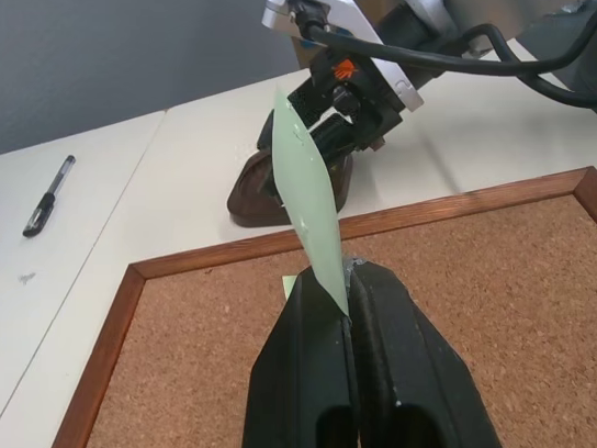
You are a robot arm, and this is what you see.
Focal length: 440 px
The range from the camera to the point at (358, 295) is 8 centimetres.
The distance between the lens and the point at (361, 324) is 7 centimetres.
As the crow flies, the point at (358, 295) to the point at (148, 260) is 24 centimetres.
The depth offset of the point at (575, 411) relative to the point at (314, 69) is -10 centimetres.
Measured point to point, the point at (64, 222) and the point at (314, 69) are 29 centimetres apart.
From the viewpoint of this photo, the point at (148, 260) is 29 centimetres away.
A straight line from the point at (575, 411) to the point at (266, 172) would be 25 centimetres long.
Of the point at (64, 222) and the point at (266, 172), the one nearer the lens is the point at (266, 172).
